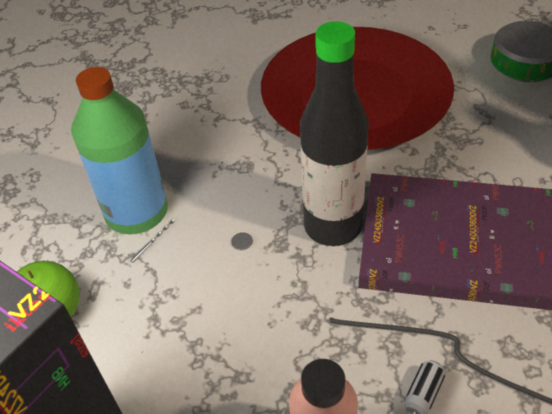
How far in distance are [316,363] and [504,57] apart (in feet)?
1.69

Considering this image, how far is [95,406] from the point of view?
462mm

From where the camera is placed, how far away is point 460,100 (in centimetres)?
80.9

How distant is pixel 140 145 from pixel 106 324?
0.556ft

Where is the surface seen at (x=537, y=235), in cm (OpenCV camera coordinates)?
(25.0, 2.7, 64.9)

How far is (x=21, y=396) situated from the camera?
390mm

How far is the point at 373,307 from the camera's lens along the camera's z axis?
629mm

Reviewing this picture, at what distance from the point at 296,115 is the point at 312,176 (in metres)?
0.20

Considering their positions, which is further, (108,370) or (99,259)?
(99,259)

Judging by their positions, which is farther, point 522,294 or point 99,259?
point 99,259

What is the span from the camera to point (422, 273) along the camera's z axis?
0.63 metres

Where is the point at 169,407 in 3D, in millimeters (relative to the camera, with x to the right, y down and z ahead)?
(-90, 170, 575)

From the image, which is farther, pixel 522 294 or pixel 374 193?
pixel 374 193

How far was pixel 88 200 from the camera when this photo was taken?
73.6 cm

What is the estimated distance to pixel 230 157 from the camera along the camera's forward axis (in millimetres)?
768

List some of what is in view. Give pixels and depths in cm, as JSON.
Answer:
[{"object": "coin", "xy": [241, 241], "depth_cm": 68.6}, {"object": "book", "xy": [469, 242], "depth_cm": 64.8}]

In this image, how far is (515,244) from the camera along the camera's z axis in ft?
2.11

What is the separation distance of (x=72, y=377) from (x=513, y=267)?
405 mm
